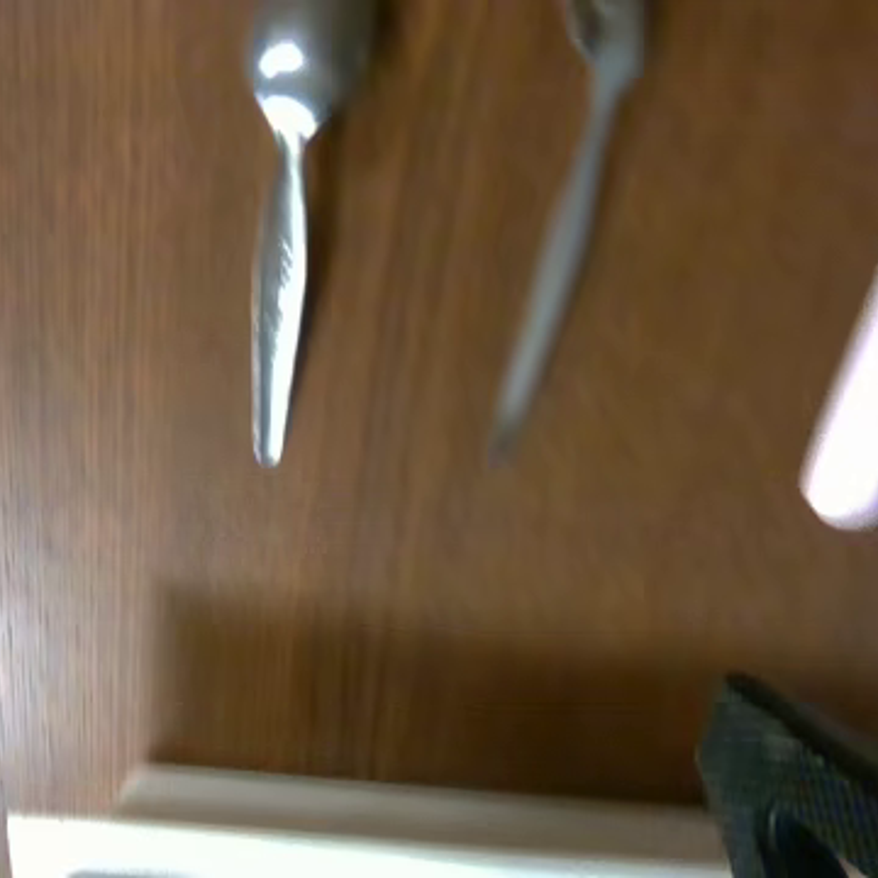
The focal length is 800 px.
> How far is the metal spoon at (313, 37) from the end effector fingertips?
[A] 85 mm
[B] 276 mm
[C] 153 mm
C
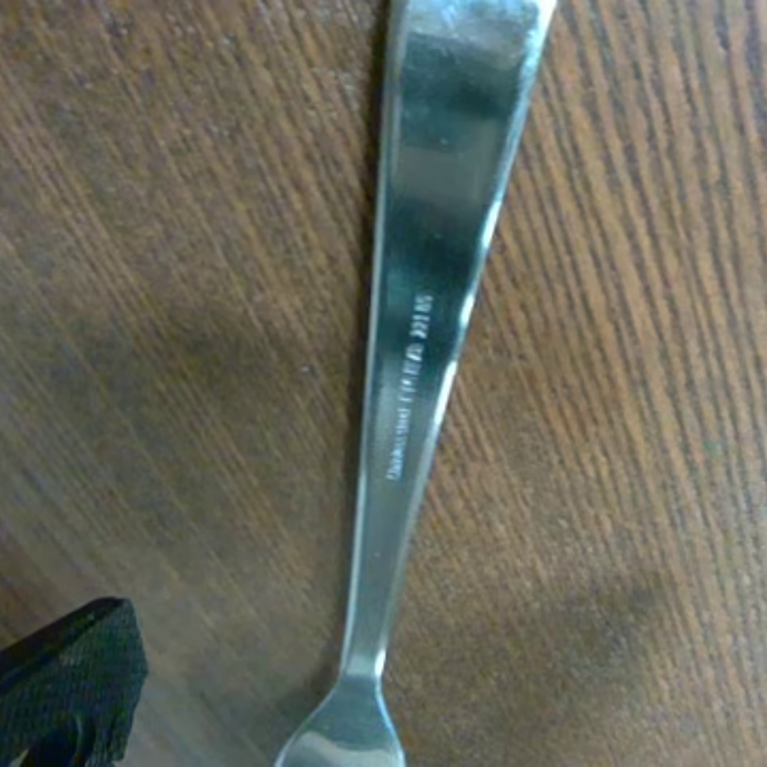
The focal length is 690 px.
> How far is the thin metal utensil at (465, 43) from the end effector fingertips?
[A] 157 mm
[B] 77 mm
B
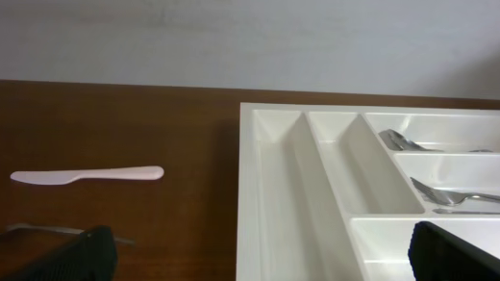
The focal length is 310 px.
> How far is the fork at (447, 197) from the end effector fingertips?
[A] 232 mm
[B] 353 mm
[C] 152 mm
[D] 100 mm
B
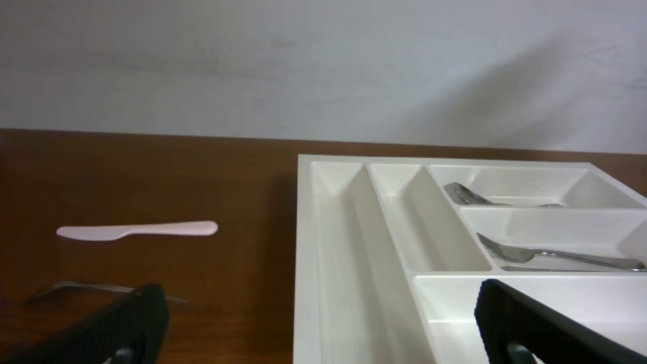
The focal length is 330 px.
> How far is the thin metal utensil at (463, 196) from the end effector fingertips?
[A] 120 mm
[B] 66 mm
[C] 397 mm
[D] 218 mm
C
